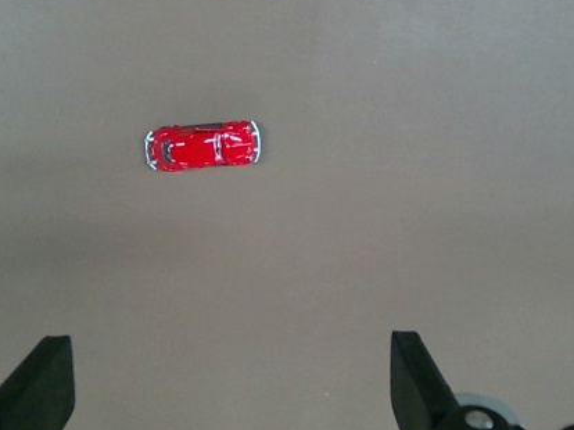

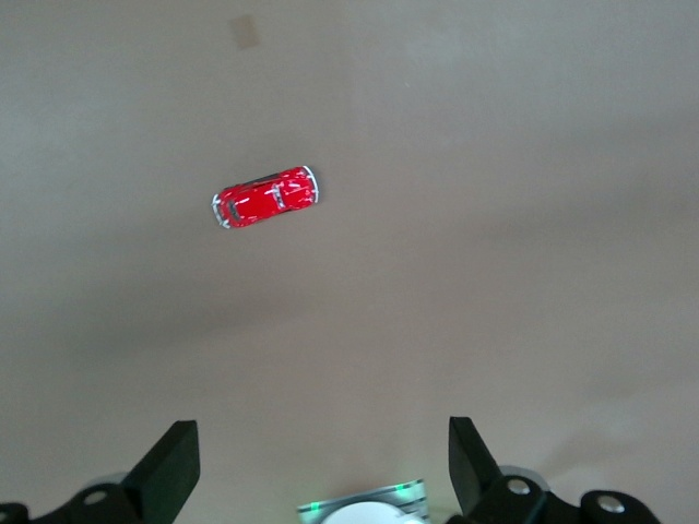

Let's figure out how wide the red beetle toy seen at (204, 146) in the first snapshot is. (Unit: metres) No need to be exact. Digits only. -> 0.04
